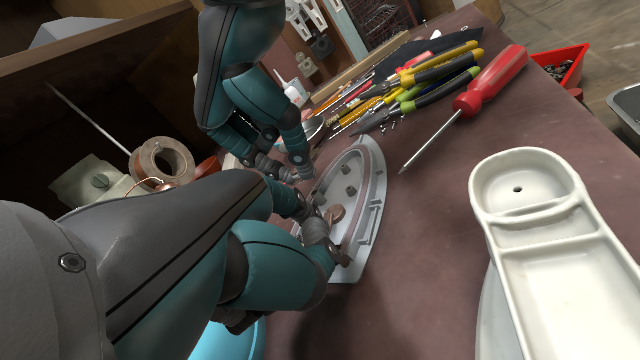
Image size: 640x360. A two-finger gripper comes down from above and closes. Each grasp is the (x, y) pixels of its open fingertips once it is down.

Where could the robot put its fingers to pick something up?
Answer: [[445, 115], [485, 118]]

